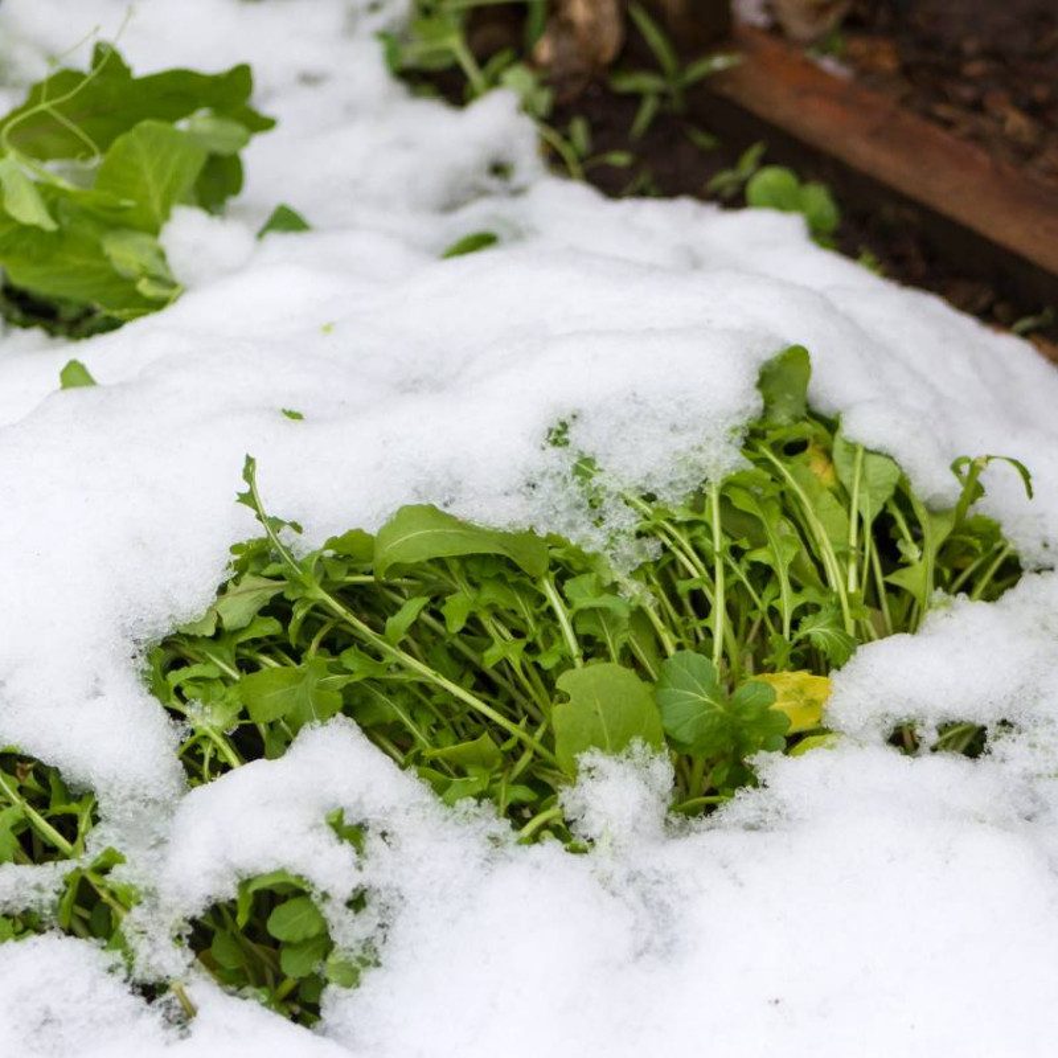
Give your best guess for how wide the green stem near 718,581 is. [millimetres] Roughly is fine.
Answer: 4 millimeters.
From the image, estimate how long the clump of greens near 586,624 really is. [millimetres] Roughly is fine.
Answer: 360 millimeters.
